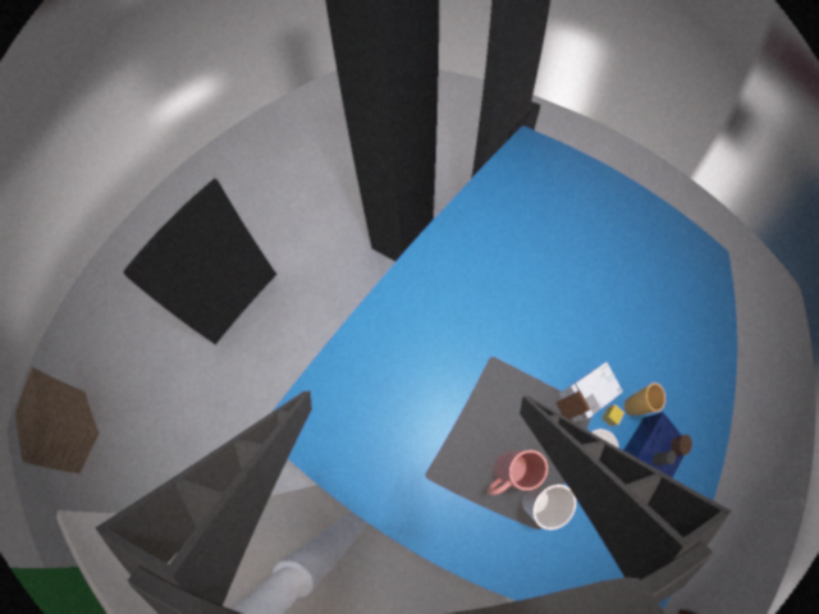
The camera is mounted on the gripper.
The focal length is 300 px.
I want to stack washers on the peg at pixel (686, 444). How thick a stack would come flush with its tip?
about 3.0 cm

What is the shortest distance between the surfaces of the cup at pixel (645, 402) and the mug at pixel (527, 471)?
about 26.5 cm

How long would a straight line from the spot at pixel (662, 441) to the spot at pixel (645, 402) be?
about 10.7 cm

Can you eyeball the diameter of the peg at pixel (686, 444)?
about 4.5 cm

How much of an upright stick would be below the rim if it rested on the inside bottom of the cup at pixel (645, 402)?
about 9.1 cm

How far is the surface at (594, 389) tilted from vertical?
about 90 deg

